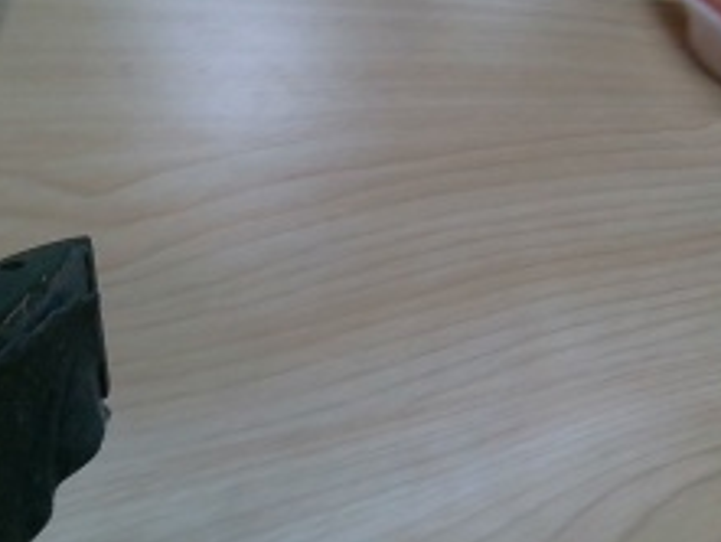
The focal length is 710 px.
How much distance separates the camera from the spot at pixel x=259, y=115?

20.7 cm.

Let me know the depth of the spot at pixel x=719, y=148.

25.3 cm.

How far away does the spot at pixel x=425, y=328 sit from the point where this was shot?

17.1 cm.

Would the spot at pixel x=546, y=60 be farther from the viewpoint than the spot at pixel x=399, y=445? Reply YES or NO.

YES.

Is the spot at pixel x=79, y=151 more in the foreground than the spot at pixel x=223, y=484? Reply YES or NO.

NO.

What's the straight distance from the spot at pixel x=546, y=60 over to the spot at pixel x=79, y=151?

17.2 cm.

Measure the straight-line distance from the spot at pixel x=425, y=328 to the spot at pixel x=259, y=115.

8.3 cm.

